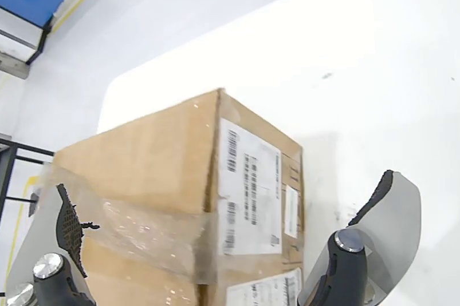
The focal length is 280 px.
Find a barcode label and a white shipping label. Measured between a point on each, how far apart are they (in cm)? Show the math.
Barcode label: at (232, 134), depth: about 21.2 cm
White shipping label: at (250, 165), depth: about 22.6 cm
Offset across the image: about 2.9 cm
Depth offset = 22.6 - 21.2 = 1.4 cm
Total distance = sqrt(offset across the image^2 + depth offset^2) = sqrt(2.9^2 + 1.4^2) = 3.2 cm
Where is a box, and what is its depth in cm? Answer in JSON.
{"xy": [202, 155], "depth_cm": 20.3}
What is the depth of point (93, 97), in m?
2.382
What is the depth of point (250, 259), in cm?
21.3
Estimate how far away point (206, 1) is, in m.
1.618
